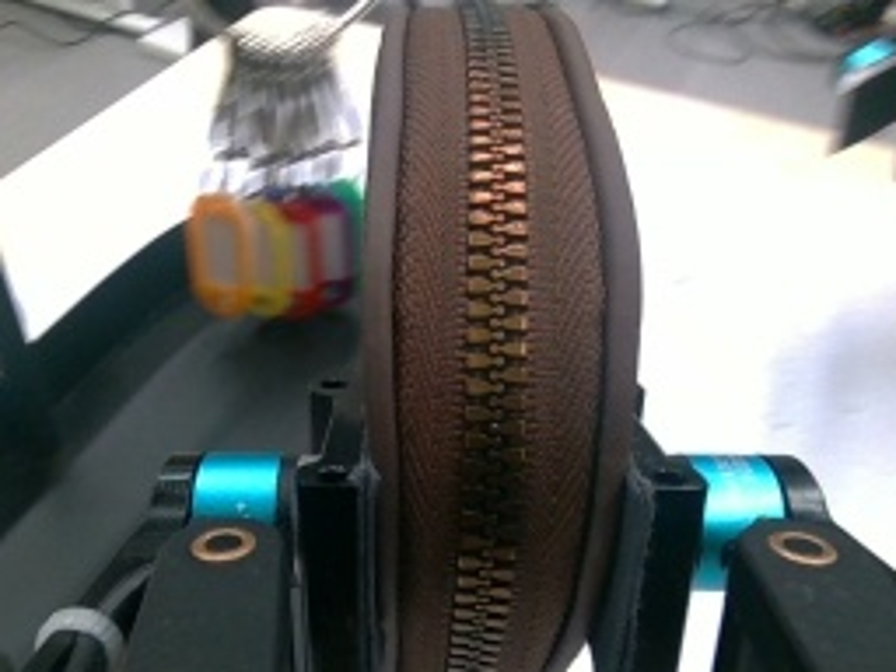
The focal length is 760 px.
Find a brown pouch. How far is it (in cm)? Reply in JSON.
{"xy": [502, 243], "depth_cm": 7.5}
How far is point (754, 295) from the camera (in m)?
0.339
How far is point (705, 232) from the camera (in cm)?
37.1
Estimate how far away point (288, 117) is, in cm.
23.0
